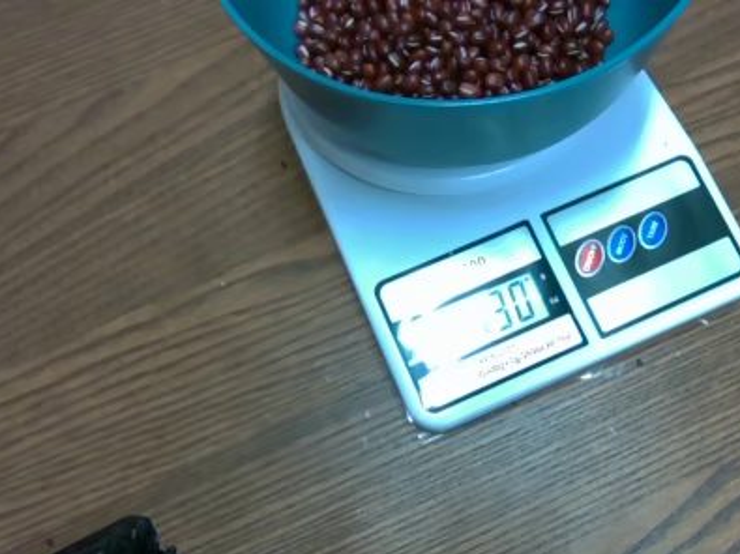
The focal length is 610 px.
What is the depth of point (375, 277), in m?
0.240
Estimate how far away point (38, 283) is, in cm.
26.4
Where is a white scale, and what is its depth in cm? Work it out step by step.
Location: (532, 261)
Opposite edges: (347, 266), (678, 122)
Apparent span = √((678 - 347)² + (266 - 122)²) = 361 px
Real span ≈ 15.1 cm
Distance from the camera = focal length × real span / apparent span = 610 × 15.1 / 361 = 25.5 cm
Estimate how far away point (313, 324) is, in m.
0.256
